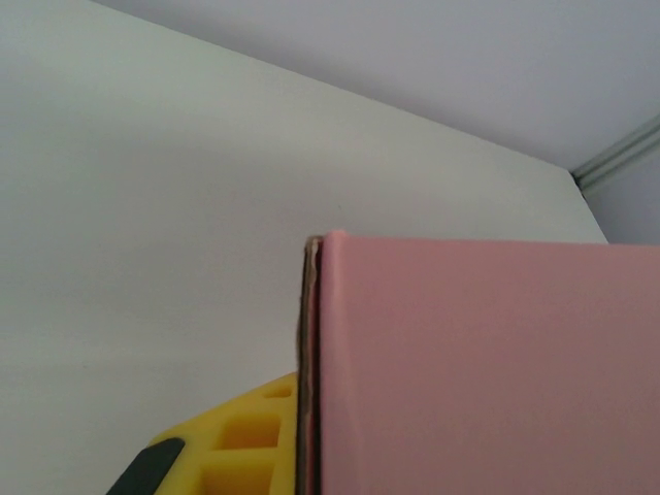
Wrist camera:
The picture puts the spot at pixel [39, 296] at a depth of 21.1 centimetres.
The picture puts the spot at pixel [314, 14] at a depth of 41.6 centimetres.
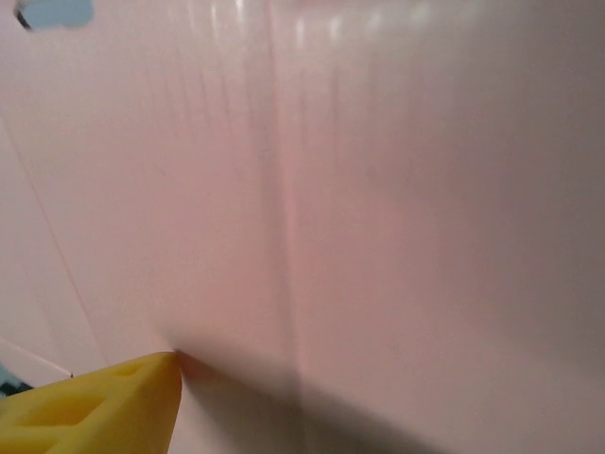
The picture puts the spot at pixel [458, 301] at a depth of 5.3 centimetres.
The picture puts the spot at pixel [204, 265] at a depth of 7.7 centimetres.
